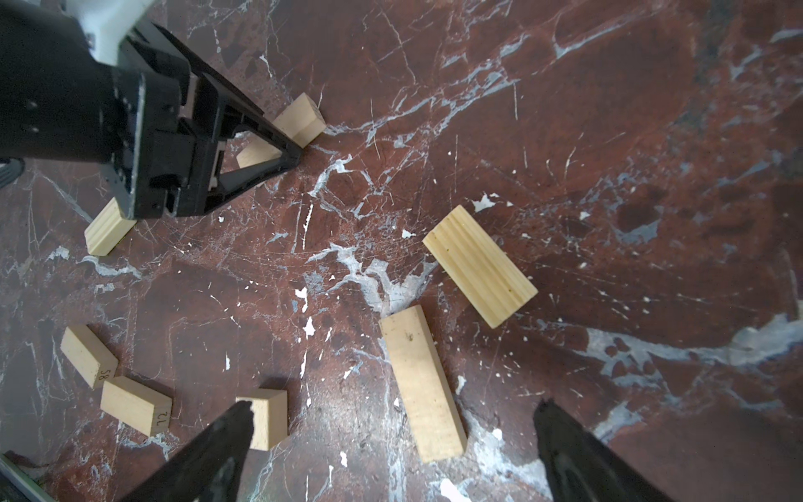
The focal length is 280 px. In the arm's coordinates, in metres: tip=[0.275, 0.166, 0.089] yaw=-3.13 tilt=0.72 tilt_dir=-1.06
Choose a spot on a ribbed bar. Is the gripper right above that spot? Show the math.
Ribbed bar: pixel (480, 265)
Where the gripper would land: (435, 367)
Error right in the image ≈ 0.027 m
Error up in the image ≈ 0.053 m
Image right, in the arm's axes = (cos(yaw), sin(yaw)) = (cos(-3.13), sin(-3.13)) = (-1.000, -0.012)
Image up, in the arm's axes = (-sin(yaw), cos(yaw)) = (0.012, -1.000)
Move = error right * image right + error up * image up = 0.027 * (-1.000, -0.012) + 0.053 * (0.012, -1.000) = (-0.026, -0.053) m
Goal = tip + move = (0.275, 0.166) + (-0.026, -0.053) = (0.249, 0.113) m
Length of the move = sqrt((-0.026)^2 + (-0.053)^2) = 0.059 m
Lined up (within 0.02 m)? 0.059 >= 0.02, so no
